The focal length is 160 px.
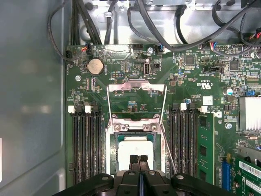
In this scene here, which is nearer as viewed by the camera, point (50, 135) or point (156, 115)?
point (50, 135)

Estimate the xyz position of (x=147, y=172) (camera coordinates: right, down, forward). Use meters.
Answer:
(0.013, 0.052, 0.114)

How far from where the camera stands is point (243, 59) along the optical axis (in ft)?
0.69

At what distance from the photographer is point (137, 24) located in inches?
8.88

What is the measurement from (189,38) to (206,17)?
40 mm

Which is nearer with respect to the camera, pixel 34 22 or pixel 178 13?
pixel 34 22

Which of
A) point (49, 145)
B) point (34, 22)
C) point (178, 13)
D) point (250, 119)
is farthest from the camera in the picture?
point (178, 13)

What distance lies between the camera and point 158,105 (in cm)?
21.0

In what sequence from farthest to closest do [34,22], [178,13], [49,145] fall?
[178,13]
[49,145]
[34,22]

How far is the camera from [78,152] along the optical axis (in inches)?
8.20

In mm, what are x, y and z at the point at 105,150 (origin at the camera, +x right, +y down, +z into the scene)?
(-31, 65, 208)

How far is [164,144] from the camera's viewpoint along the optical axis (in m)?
0.21

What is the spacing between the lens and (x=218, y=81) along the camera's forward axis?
210mm

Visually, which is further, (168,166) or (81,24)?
(81,24)

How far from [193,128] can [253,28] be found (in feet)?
0.51

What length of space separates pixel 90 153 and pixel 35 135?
78mm

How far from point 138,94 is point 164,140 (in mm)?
68

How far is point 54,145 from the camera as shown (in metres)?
0.18

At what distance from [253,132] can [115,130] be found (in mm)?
178

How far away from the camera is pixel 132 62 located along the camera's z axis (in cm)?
21.1

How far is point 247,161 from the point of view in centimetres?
17.1

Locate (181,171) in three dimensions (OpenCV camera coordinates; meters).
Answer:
(0.067, 0.092, 0.206)

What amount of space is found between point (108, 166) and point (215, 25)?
24.0 centimetres
